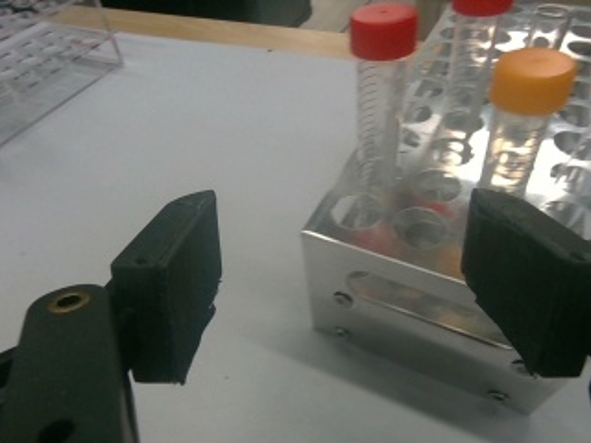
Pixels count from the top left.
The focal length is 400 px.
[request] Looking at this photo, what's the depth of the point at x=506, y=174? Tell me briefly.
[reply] The estimated depth of the point at x=506, y=174 from the camera is 0.129 m.
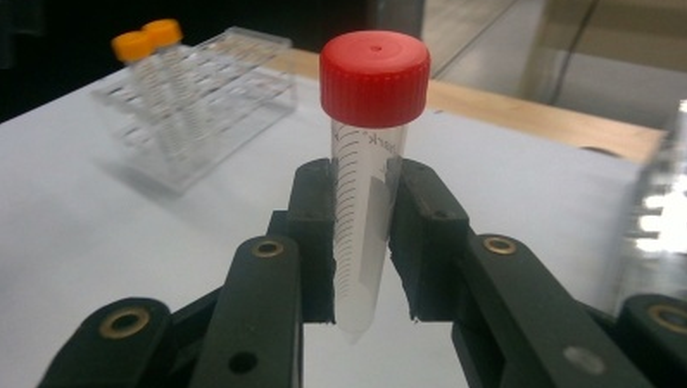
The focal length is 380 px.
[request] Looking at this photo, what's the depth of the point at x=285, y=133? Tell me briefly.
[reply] The estimated depth of the point at x=285, y=133 from the camera is 0.365 m.
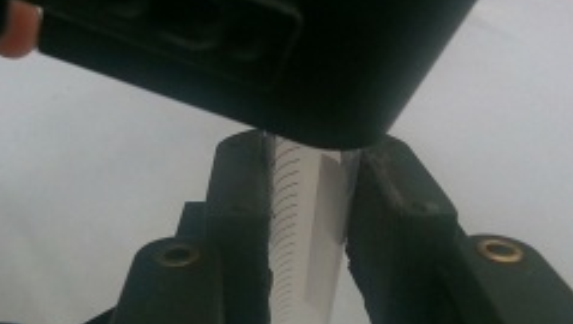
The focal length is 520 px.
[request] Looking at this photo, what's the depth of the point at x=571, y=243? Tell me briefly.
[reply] The estimated depth of the point at x=571, y=243 from the camera is 0.211 m.
